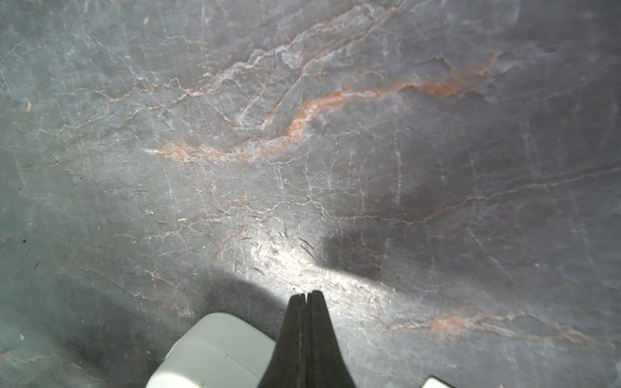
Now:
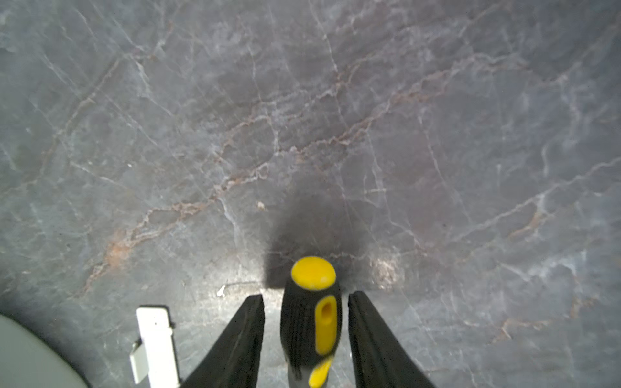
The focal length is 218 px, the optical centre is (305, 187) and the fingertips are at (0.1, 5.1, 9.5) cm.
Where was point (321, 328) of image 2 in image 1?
out of view
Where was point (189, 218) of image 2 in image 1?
[566, 343]
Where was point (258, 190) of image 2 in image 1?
out of view
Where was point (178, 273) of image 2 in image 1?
[502, 377]
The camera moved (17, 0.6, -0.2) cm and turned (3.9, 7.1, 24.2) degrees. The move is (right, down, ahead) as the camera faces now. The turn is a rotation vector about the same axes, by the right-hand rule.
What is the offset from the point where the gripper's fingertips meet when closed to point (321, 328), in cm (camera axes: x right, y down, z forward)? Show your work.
Same point in image 1: out of view, so can't triangulate
Estimated depth ≈ 8.2 cm
Right of the camera ≈ 0.6 cm
Down from the camera ≈ 4.9 cm
From the fingertips = (right, down, depth) - fingertips = (0.6, 4.9, 8.2) - (0.1, 5.1, 9.5) = (0.5, -0.2, -1.3) cm
Is that point where the fingertips would close? yes
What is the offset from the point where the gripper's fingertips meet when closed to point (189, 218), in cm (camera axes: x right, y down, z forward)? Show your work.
Same point in image 1: (566, 343)
Lens distortion: small
With the camera's turn undone = (566, 343) rotated by (-3.9, -7.1, -24.2) degrees = (552, 237)
Parallax in x = 552 - 189 = 363 px
Pixels from centre = 552 - 305 = 247 px
Depth = (focal length × move right - pixels from centre × move ahead) / parallax = (218 × 17 - 247 × (-0.2)) / 363 = (3706 - (-49.4)) / 363 = 3755.4 / 363 = 10.3 cm
Right of the camera = (x - centre x) × depth / focal length = (189 - 305) × 10.3 / 218 = -5.5 cm
Down from the camera = (y - centre y) × depth / focal length = (218 - 187) × 10.3 / 218 = 1.5 cm
From the fingertips = (right, down, depth) - fingertips = (-5.5, 1.5, 10.3) - (0.1, 5.1, 9.5) = (-5.6, -3.6, 0.8) cm
Is that point where the fingertips would close? no
